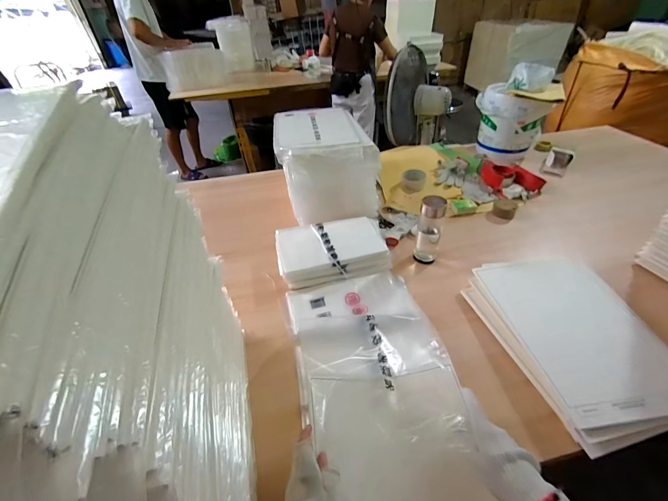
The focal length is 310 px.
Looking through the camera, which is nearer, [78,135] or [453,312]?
[78,135]

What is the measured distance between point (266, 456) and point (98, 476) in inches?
18.00

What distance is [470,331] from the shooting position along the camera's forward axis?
27.78 inches

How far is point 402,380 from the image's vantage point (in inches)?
20.76

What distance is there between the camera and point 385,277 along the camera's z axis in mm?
834

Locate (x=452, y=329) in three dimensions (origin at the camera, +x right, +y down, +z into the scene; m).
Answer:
(0.278, 0.185, 0.724)

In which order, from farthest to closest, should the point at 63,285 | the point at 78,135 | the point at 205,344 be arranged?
1. the point at 205,344
2. the point at 78,135
3. the point at 63,285

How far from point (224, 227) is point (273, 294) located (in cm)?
44.2

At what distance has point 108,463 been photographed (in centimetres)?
15.6

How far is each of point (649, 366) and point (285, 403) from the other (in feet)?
2.217

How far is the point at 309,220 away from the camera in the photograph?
39.88 inches

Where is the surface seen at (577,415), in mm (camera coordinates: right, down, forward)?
(408, 276, 519)

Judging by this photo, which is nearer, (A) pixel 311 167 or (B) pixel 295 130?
(A) pixel 311 167

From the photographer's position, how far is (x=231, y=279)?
84.0 centimetres

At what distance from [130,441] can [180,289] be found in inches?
7.58

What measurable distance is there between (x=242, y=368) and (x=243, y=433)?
0.147 meters

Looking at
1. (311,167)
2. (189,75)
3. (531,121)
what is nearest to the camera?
(311,167)

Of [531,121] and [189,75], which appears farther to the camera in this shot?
[189,75]

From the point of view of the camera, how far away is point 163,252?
1.104 feet

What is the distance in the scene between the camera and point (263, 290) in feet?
2.722

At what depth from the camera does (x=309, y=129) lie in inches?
42.19

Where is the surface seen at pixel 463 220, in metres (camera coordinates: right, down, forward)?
(0.437, -0.100, 1.042)

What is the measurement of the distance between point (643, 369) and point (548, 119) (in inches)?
80.60
